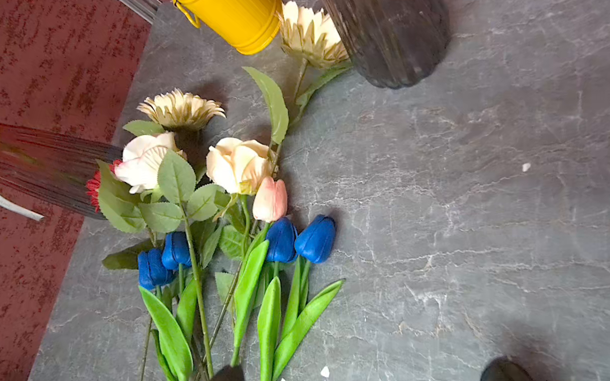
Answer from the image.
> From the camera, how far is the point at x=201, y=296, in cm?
39.6 centimeters
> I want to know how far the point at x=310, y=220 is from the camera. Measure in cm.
36.3 centimeters
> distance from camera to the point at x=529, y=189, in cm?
24.4 centimeters
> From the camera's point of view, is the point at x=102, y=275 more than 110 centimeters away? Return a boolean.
false
